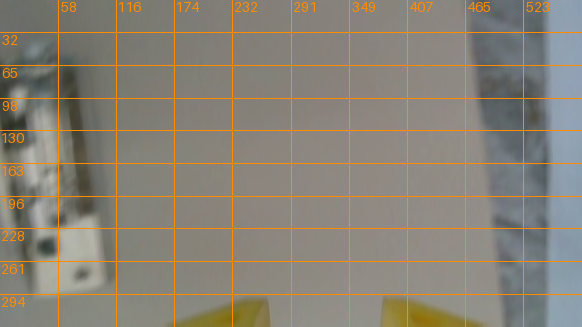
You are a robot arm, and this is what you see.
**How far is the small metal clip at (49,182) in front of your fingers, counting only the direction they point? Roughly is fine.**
Around 3 inches forward.

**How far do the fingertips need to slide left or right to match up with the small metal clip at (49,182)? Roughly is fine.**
Close to 5 inches left.

